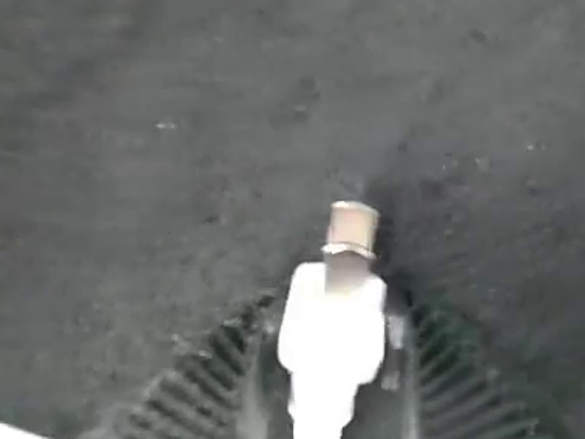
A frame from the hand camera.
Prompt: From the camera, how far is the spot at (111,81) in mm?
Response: Around 109 mm

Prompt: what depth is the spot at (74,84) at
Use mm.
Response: Around 110 mm

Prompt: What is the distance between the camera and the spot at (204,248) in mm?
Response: Around 116 mm

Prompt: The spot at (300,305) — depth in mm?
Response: Around 107 mm

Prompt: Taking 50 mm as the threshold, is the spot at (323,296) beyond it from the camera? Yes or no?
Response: Yes

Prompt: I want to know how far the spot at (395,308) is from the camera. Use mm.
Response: Around 114 mm

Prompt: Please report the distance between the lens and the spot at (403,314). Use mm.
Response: Around 113 mm

